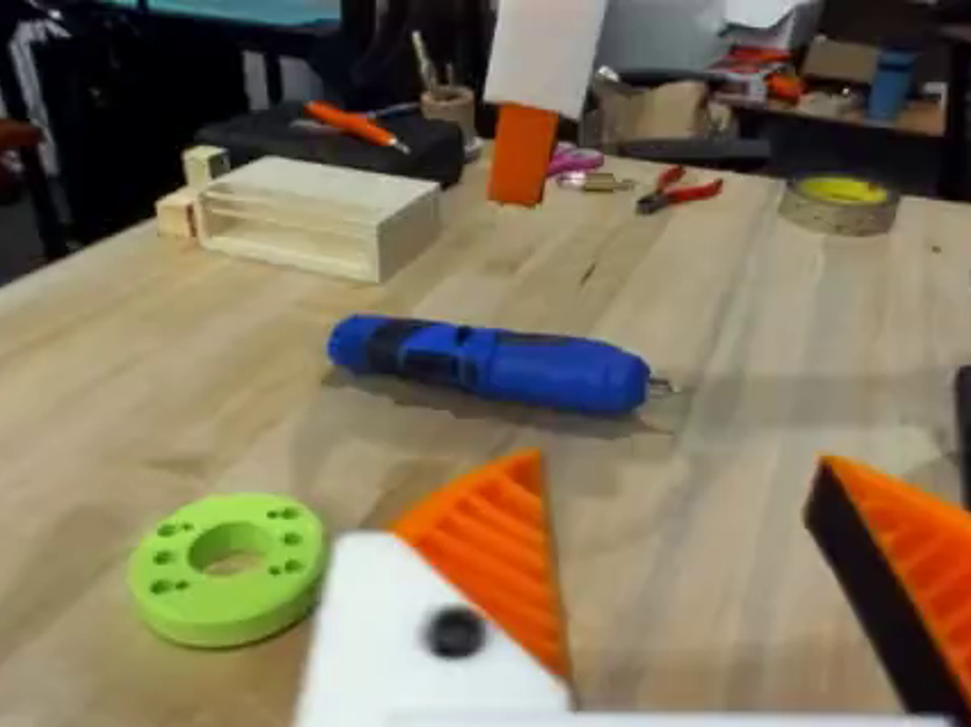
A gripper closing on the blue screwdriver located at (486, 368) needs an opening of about 5 cm.
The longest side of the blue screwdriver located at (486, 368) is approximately 21 cm.
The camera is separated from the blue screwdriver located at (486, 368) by 51 cm.
